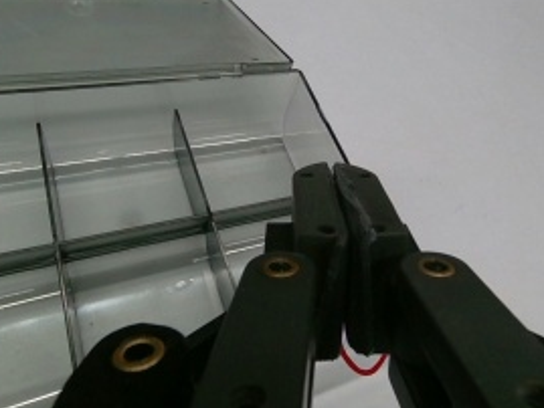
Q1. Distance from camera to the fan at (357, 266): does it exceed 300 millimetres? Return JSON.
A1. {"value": null}

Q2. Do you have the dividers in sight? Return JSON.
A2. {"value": true}

